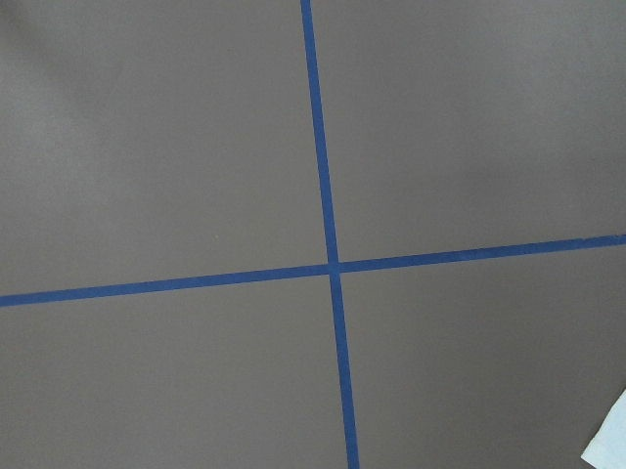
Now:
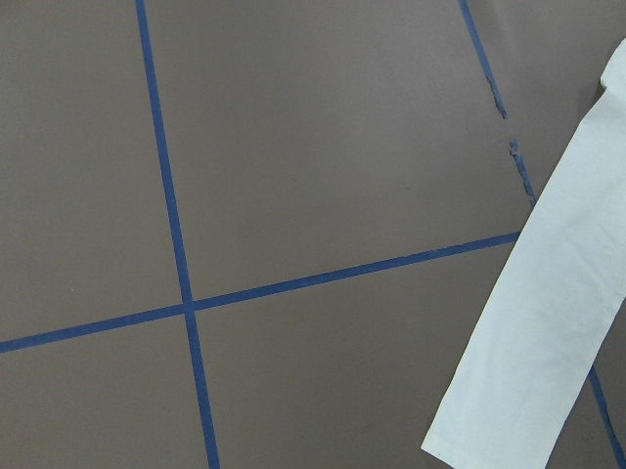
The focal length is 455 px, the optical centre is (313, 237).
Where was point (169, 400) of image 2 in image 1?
[309, 362]
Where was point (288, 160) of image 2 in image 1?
[453, 117]
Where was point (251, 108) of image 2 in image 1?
[416, 56]
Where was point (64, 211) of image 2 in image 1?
[215, 155]
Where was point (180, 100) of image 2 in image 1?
[339, 42]
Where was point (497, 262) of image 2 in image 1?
out of view
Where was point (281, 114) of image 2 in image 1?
[449, 64]
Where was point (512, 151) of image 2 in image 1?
out of view
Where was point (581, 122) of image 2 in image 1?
out of view
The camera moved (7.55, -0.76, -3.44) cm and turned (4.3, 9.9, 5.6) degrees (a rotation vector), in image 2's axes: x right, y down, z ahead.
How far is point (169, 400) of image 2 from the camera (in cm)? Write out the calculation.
In image 1: (309, 362)
Lens distortion: small
With the camera's turn undone = (309, 362) rotated by (-4.3, -9.9, -5.6) degrees = (243, 405)
Disparity in x = 243 - 169 = 74 px
Pixels from centre = 243 - 313 = -70 px
Depth = (focal length · move right - pixels from centre · move ahead) / disparity = (455 · 7.55 - (-70) · (-3.44)) / 74 = (3435.25 - 240.8) / 74 = 3194.45 / 74 = 43.2 cm
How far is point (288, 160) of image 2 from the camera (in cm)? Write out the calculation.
In image 1: (453, 117)
Lens distortion: small
With the camera's turn undone = (453, 117) rotated by (-4.3, -9.9, -5.6) degrees = (359, 148)
Disparity in x = 359 - 288 = 71 px
Pixels from centre = 359 - 313 = 46 px
Depth = (focal length · move right - pixels from centre · move ahead) / disparity = (455 · 7.55 - 46 · (-3.44)) / 71 = (3435.25 - (-158.24)) / 71 = 3593.49 / 71 = 50.6 cm
